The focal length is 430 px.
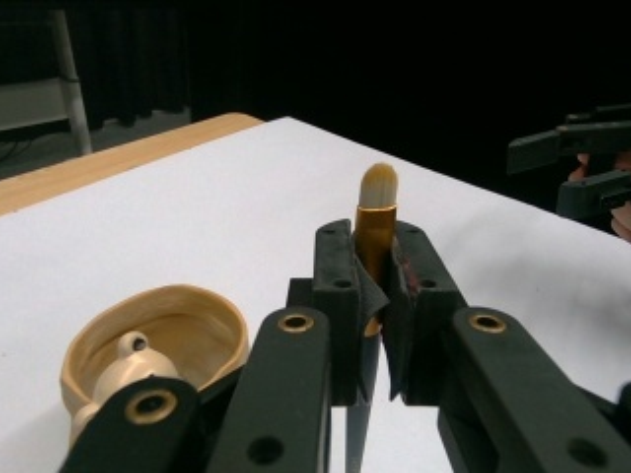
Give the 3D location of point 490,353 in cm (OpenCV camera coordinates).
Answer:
(2.6, 1.8, 6.3)

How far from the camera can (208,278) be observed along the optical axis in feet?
1.12

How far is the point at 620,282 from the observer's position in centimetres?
40.1

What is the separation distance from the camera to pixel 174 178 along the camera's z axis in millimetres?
461

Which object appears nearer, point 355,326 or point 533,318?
point 355,326

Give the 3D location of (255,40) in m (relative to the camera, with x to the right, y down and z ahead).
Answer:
(-0.169, -0.553, 1.207)

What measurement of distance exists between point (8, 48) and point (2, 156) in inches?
18.74

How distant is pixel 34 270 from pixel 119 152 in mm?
249

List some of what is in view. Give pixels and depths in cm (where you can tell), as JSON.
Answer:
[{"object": "brush", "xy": [375, 221], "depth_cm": 10.0}, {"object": "tan pot", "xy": [162, 341]}]

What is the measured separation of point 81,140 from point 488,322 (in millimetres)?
1801

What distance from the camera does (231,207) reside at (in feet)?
1.41

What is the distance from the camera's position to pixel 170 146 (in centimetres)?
56.5

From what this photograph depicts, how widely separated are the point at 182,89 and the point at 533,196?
197.0cm

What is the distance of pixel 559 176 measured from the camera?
2.720 ft

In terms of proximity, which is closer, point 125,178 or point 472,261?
point 472,261

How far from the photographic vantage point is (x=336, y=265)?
8.8cm

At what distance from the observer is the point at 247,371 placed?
6.0cm

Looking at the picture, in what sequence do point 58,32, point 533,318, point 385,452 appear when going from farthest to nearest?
point 58,32 > point 533,318 > point 385,452
